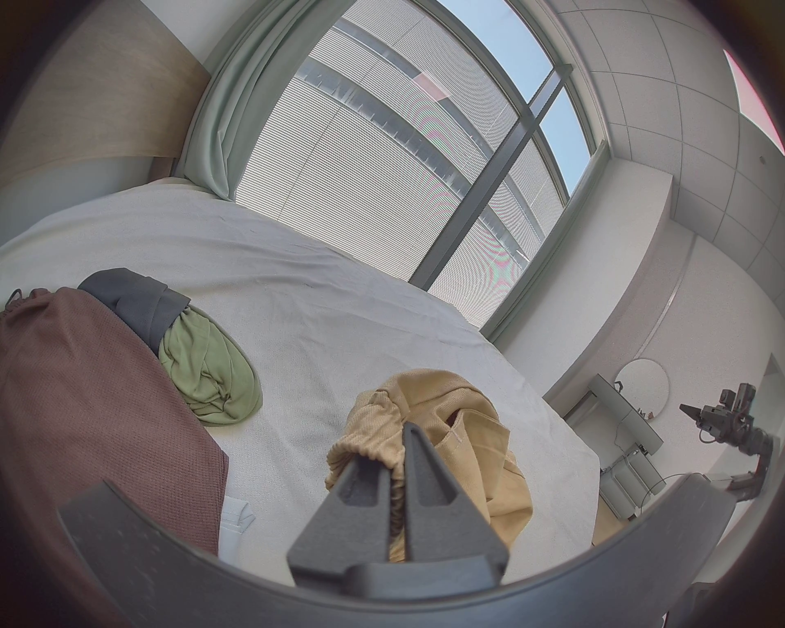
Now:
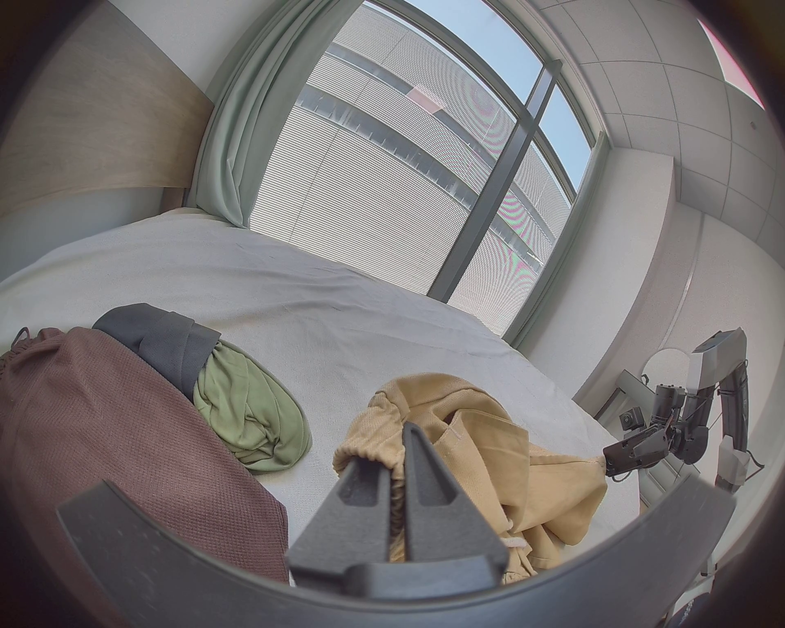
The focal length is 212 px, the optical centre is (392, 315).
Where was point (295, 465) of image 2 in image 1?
[243, 421]
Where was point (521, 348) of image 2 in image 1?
[497, 342]
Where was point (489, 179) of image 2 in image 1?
[483, 171]
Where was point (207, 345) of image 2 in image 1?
[176, 308]
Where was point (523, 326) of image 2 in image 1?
[502, 321]
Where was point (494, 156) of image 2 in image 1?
[493, 150]
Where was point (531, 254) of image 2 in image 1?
[518, 251]
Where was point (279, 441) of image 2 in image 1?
[229, 397]
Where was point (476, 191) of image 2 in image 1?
[471, 183]
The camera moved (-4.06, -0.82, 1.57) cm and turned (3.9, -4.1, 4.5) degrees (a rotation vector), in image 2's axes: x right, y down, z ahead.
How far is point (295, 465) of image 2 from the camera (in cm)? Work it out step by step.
Same point in image 1: (243, 421)
Lens distortion: too large to triangulate
Depth ≈ 16.8 cm
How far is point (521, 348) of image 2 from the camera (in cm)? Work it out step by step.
Same point in image 1: (497, 342)
Lens distortion: too large to triangulate
Depth ≈ 192.2 cm
